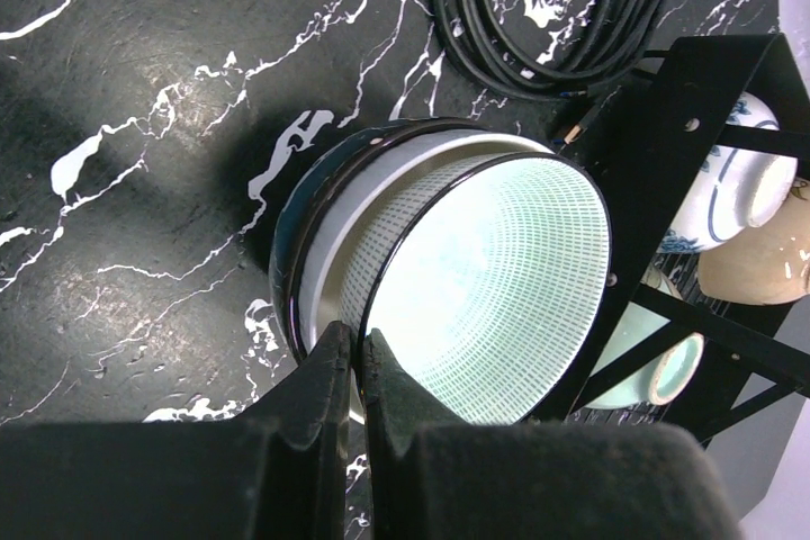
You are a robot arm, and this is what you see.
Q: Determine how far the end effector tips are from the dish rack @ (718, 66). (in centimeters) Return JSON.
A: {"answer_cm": 26.4}
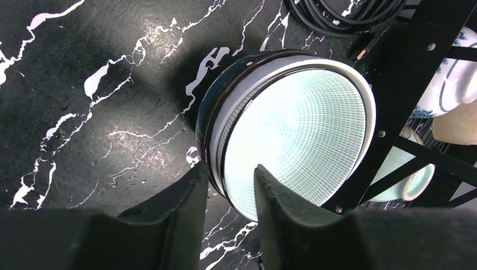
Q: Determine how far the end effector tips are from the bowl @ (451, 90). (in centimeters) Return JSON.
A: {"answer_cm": 26.3}
